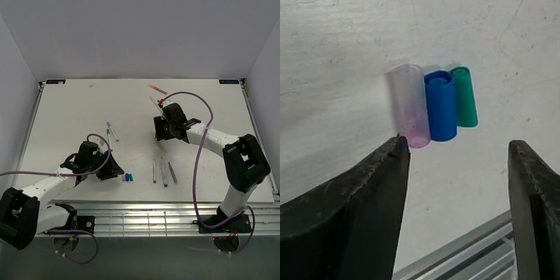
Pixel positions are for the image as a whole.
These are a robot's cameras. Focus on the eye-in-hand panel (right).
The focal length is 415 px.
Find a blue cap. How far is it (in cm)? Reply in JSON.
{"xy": [440, 106], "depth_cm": 19.2}
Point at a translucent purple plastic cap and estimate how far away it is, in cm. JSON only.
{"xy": [408, 104], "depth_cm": 19.2}
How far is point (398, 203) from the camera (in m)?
0.139
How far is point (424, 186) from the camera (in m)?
0.224
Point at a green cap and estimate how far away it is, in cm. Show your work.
Position in the image: (464, 97)
Edges: (460, 66), (468, 127)
Size in pixels = sqrt((468 - 460)^2 + (127 - 66)^2) = 62 px
True size ≈ 3.2 cm
Depth = focal length * true size / size in pixels = 415 * 3.2 / 62 = 21.4 cm
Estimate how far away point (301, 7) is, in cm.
14.7
